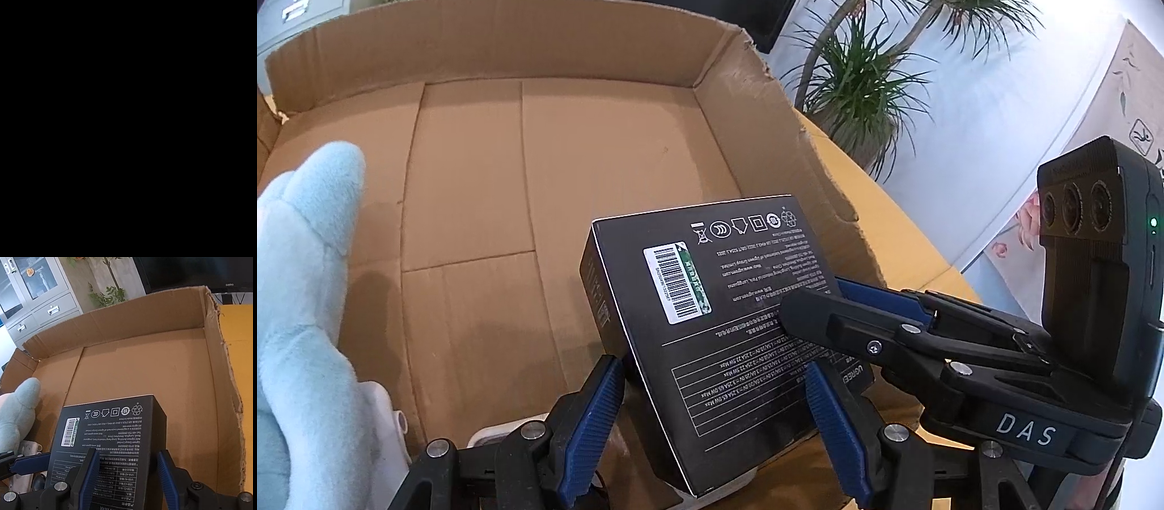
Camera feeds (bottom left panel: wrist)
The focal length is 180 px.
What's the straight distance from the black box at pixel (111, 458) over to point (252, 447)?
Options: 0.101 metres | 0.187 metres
0.187 metres

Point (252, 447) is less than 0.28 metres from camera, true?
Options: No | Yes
Yes

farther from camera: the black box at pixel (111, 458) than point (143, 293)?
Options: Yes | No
No

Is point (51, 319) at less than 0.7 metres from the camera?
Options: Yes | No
No

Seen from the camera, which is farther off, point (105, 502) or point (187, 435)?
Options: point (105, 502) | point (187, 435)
point (187, 435)

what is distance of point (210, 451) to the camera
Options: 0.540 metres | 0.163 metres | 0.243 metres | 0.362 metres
0.163 metres

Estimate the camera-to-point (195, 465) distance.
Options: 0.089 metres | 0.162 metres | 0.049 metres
0.162 metres

